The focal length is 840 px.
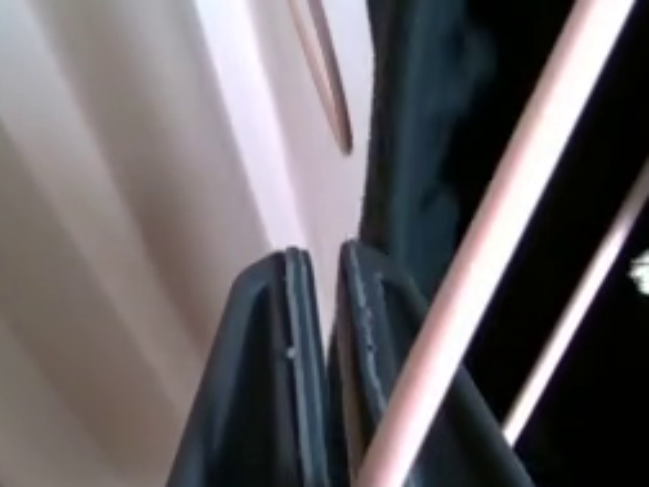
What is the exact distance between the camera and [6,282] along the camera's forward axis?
28.46 inches

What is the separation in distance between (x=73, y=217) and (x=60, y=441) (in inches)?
10.06

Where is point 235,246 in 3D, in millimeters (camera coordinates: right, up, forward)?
(-94, -2, 880)

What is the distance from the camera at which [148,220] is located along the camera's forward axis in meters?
0.788

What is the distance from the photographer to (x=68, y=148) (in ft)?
2.304

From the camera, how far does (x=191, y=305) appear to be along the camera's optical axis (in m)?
0.878

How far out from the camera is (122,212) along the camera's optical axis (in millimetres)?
766

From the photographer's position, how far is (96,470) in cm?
89.6

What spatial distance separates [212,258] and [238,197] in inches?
2.77

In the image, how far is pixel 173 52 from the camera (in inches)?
28.60

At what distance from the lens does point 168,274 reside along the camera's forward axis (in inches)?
32.90

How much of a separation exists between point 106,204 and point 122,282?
88 mm

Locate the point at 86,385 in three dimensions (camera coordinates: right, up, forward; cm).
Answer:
(-24.2, -14.3, 83.0)

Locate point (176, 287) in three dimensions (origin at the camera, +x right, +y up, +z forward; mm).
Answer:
(-152, -44, 850)

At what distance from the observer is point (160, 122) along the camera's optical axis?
0.749 metres

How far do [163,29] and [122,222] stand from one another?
178 millimetres
